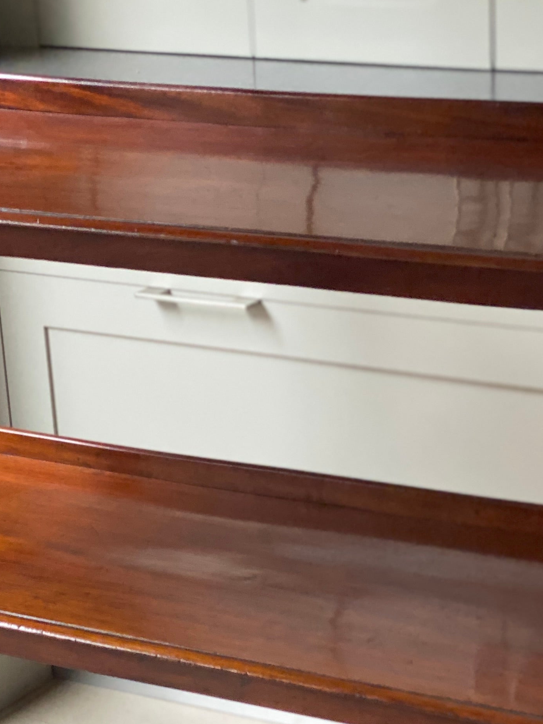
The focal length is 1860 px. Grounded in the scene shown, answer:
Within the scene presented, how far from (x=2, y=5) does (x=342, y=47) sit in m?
0.62

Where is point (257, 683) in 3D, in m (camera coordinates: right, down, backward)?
(-0.01, 0.30, -1.73)

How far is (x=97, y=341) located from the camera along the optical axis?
2936 mm

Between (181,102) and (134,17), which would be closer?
(181,102)

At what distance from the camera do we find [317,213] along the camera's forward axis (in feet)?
5.50

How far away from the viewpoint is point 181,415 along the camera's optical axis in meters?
2.90

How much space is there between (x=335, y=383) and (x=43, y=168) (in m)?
0.94

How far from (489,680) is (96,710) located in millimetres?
1516

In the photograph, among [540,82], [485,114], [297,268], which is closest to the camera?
[297,268]

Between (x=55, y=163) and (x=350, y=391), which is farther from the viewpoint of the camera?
(x=350, y=391)

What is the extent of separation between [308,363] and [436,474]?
0.25 m

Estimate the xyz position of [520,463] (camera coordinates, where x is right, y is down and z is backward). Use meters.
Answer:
(0.35, 0.14, -2.64)

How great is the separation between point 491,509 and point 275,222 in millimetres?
510

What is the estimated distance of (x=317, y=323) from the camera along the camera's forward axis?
8.96 feet

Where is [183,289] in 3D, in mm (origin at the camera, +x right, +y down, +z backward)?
(-134, -110, -2831)

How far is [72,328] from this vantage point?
2.95m

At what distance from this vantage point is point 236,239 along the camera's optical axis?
1.60m

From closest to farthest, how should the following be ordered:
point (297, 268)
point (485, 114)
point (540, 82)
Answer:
point (297, 268) → point (485, 114) → point (540, 82)

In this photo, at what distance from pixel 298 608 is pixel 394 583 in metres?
0.11

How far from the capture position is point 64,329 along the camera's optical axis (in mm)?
2960

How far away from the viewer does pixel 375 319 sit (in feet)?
8.81

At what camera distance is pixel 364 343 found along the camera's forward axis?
8.87ft

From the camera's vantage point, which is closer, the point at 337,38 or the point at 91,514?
the point at 91,514
